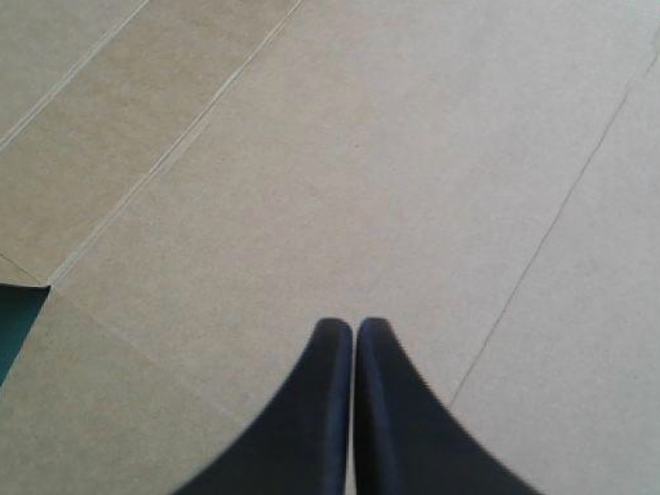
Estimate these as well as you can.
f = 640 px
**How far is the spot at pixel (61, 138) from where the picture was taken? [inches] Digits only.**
13.6

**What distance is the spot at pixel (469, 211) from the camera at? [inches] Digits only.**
11.1

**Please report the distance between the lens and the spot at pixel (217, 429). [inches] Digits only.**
10.1

